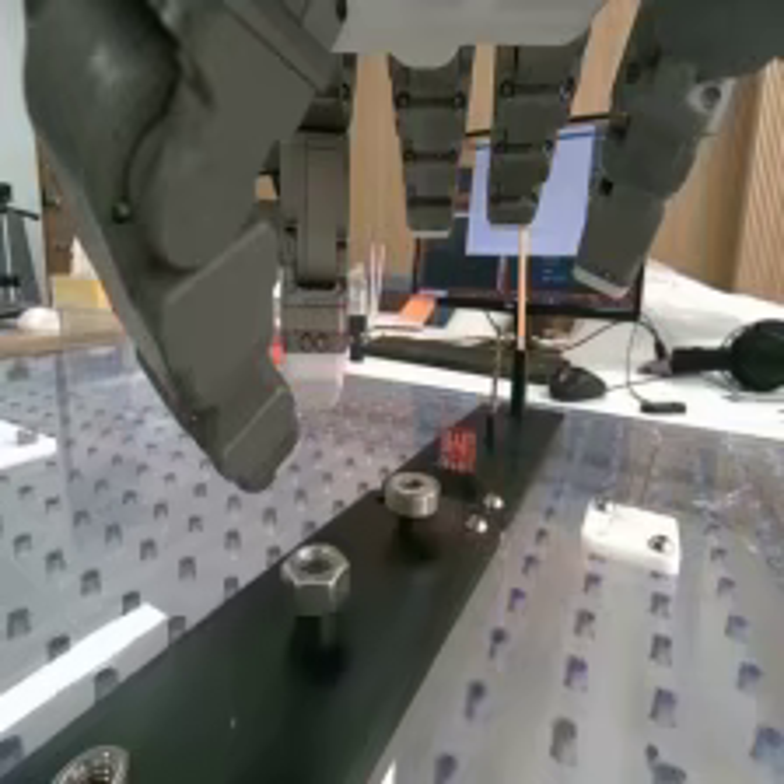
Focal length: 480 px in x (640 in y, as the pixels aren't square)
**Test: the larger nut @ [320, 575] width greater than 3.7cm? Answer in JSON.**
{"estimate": false}

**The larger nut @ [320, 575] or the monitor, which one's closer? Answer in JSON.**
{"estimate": "larger nut"}

